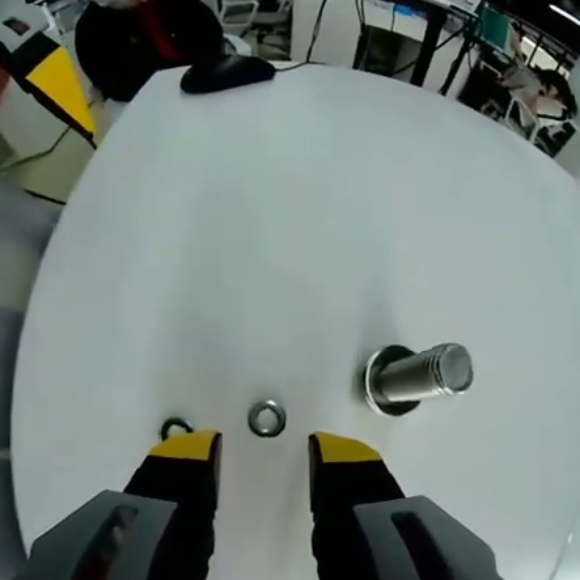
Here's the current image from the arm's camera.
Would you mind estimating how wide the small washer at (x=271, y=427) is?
1.9 centimetres
